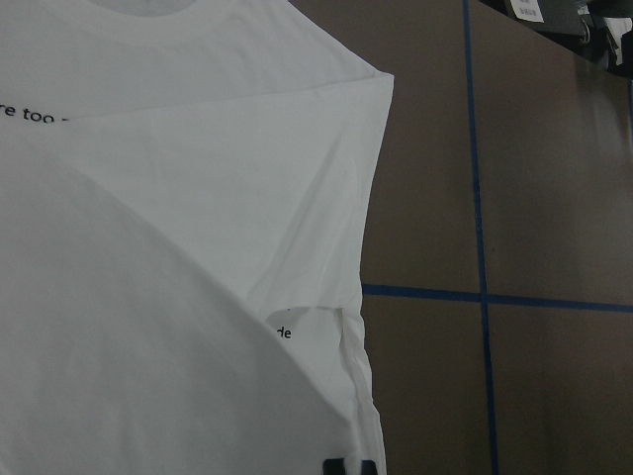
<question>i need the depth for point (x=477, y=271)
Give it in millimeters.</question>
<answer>approximately 510 millimeters</answer>
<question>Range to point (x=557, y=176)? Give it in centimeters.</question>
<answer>approximately 63.0 centimeters</answer>
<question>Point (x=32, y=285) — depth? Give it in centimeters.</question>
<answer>approximately 29.1 centimeters</answer>
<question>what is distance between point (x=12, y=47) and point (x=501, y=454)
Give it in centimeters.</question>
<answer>approximately 55.7 centimeters</answer>
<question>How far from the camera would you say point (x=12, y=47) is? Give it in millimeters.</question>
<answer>approximately 314 millimeters</answer>
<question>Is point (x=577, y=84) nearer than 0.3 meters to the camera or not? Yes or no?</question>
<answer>no</answer>
